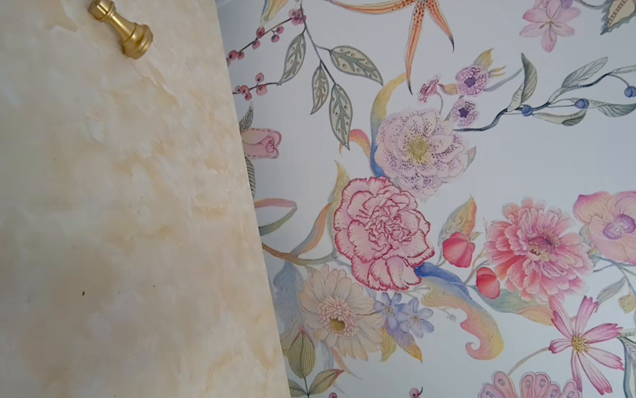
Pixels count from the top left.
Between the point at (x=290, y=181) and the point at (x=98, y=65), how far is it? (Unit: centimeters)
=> about 34.2cm
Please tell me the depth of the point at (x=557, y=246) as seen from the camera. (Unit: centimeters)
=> about 51.2cm
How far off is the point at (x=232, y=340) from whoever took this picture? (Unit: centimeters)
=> about 38.4cm
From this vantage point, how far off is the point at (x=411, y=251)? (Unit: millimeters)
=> about 553mm
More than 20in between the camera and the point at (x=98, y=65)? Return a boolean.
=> false
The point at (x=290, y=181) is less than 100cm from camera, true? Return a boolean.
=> true
